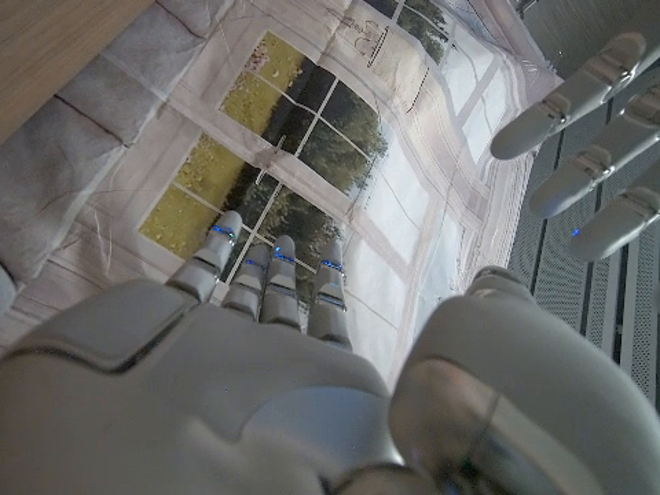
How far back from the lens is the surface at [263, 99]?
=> 44.6 cm.
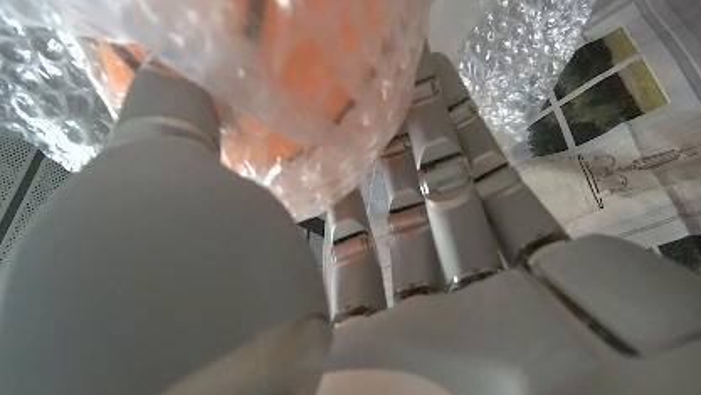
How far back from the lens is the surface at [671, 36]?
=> 51.1 cm.
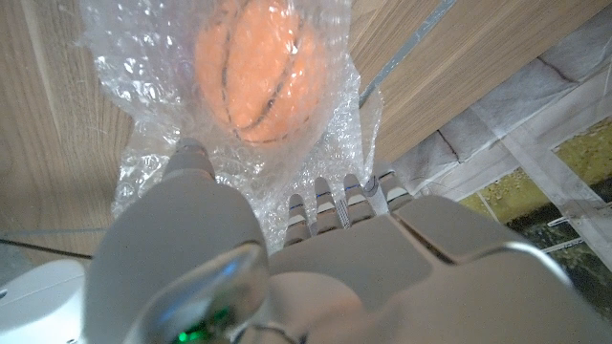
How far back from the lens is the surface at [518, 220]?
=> 36.6 cm.
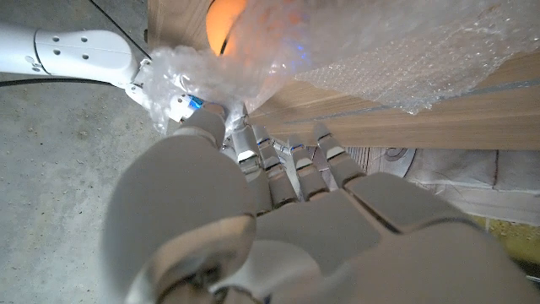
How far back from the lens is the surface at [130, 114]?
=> 67.4 cm.
